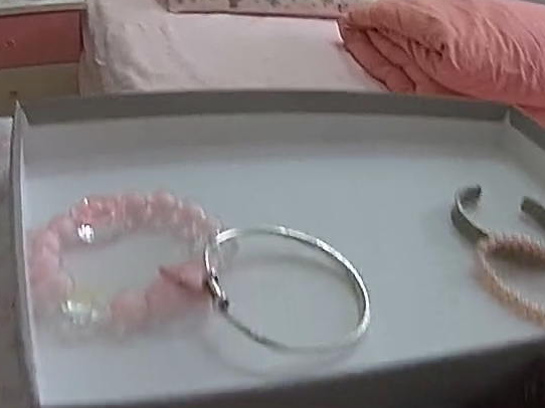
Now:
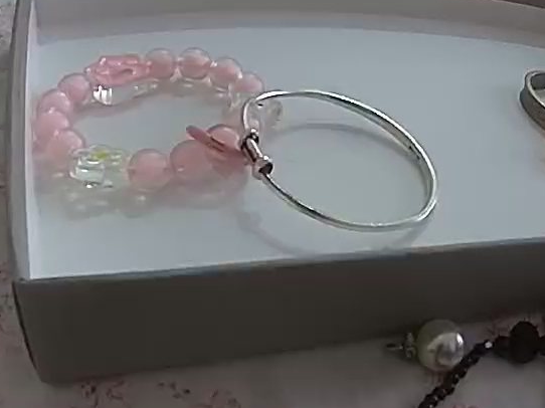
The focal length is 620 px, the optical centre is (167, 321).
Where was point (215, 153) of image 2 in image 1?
[182, 291]
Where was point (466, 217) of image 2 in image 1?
[395, 332]
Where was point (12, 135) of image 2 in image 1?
[18, 280]
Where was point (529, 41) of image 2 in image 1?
[465, 154]
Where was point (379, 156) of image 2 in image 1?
[321, 283]
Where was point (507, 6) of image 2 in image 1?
[444, 123]
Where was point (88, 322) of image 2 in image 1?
out of view
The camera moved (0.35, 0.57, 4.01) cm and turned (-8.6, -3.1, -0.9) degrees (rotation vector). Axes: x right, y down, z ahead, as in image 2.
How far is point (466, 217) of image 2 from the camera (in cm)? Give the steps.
Match in image 1: (395, 332)
Lens distortion: too large to triangulate
Estimated depth ≈ 18.4 cm
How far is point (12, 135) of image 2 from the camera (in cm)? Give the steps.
Match in image 1: (18, 280)
Lens distortion: too large to triangulate
Estimated depth ≈ 15.7 cm
